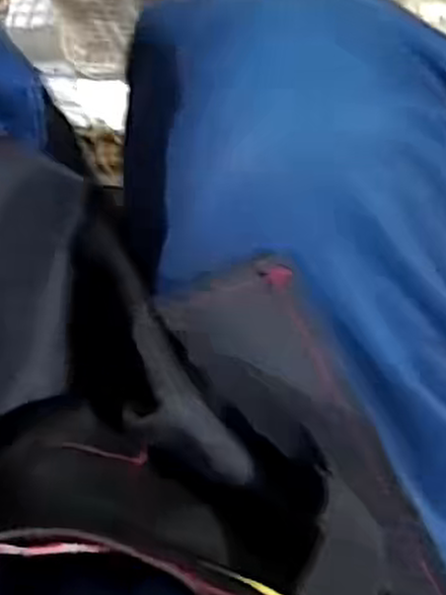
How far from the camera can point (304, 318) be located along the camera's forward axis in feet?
0.963

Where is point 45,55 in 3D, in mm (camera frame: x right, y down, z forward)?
(-196, -267, 822)

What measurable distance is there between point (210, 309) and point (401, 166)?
9.2 centimetres

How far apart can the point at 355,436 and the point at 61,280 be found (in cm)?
16.2

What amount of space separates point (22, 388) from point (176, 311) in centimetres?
9.3

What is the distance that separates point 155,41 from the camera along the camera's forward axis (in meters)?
0.346

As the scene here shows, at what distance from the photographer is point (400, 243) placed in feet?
0.964

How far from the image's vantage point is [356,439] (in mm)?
295

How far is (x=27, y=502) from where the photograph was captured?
30.5 centimetres

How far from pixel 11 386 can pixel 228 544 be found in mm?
127

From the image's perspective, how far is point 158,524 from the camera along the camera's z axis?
0.307m

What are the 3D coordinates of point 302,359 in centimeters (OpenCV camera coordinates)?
(2.9, 2.2, 29.5)

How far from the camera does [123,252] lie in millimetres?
347

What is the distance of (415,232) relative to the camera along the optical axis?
0.295 metres

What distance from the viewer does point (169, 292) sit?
330 millimetres

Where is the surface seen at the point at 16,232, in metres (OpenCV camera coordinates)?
(-0.096, -0.030, 0.352)
